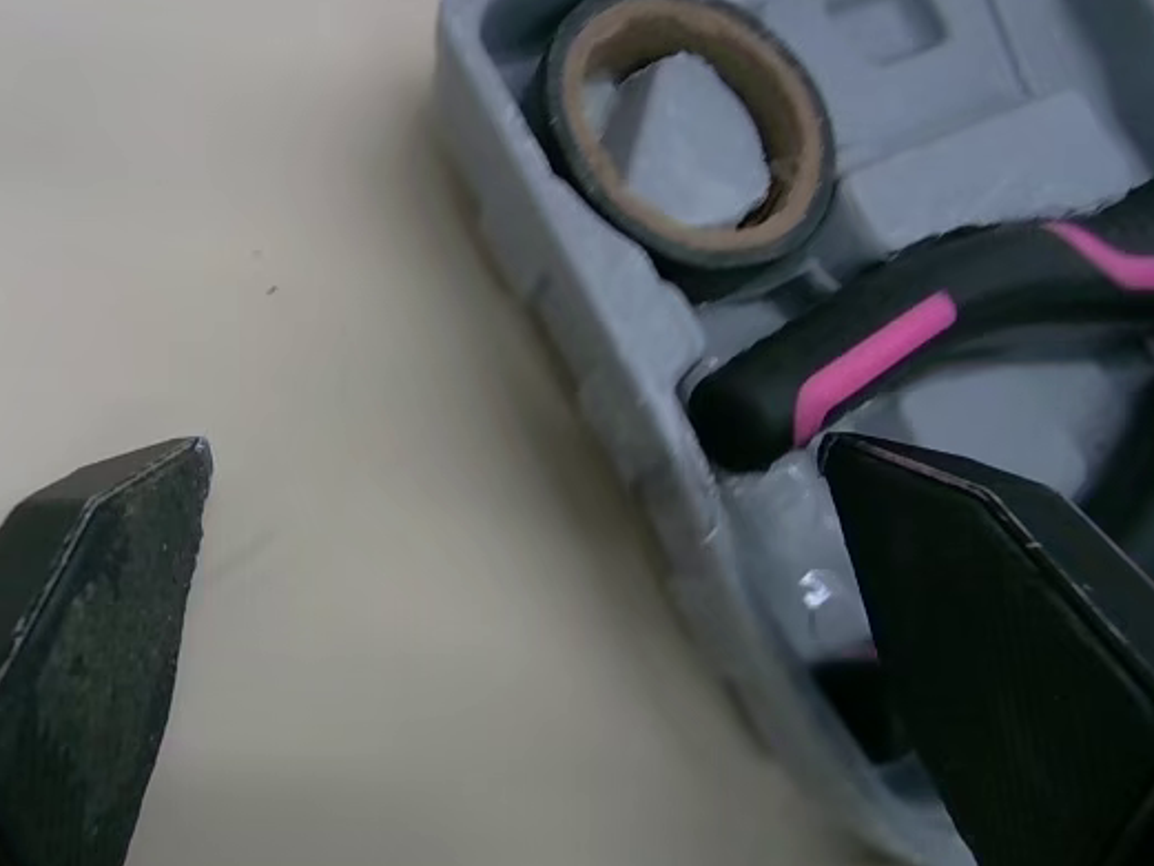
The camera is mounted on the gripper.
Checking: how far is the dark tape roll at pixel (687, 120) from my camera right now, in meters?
~0.110 meters
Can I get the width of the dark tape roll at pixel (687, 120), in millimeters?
~41 millimeters
